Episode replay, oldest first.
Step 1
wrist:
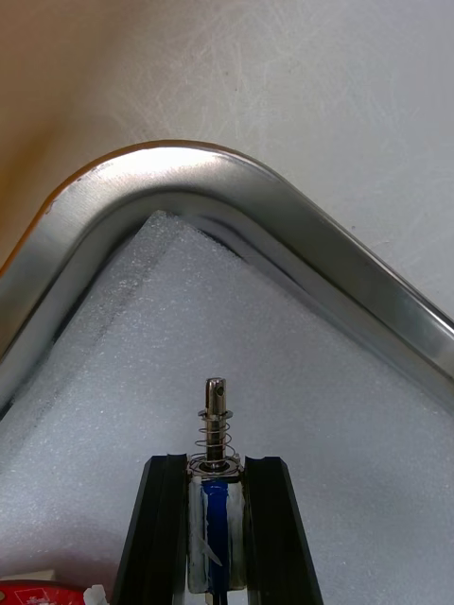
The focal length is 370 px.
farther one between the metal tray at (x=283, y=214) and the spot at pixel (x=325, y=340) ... the spot at pixel (x=325, y=340)
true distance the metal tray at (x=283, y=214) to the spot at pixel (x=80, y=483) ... 0.115 meters
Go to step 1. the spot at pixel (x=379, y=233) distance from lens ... 0.118 meters
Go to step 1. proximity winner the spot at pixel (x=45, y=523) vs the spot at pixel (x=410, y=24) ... the spot at pixel (x=410, y=24)
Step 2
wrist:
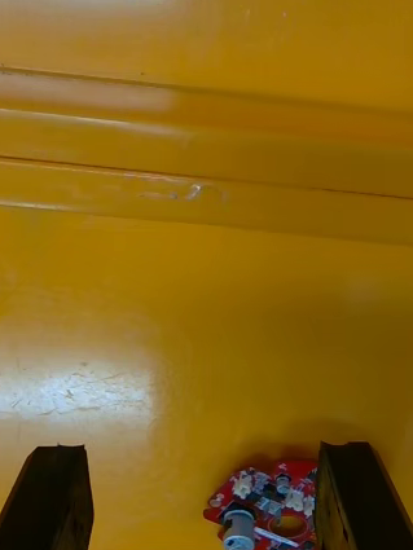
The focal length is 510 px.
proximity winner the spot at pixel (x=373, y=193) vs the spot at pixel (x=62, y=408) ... the spot at pixel (x=373, y=193)
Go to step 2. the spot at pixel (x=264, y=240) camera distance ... 0.225 meters
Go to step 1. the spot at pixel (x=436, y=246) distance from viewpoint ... 0.120 meters
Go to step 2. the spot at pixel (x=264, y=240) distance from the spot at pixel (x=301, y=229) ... 0.066 meters
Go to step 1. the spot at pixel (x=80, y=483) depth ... 0.130 meters
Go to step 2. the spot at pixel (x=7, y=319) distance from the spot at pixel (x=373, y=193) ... 0.177 meters
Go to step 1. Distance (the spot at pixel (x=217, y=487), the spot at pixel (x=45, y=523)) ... 0.083 meters
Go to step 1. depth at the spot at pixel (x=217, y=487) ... 0.090 meters
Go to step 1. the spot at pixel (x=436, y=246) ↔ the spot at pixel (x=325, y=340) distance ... 0.047 meters
